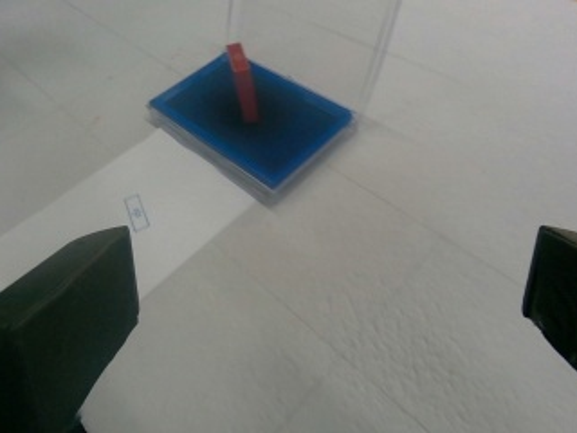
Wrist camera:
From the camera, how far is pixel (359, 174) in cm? ~26.1 centimetres.
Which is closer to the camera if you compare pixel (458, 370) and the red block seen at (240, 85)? Pixel (458, 370).
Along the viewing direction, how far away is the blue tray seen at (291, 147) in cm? ~25.9 centimetres.
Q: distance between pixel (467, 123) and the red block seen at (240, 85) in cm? ~16.4 centimetres.
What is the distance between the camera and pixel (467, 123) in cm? ~28.1 centimetres.
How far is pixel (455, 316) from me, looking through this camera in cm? ~20.2 centimetres.
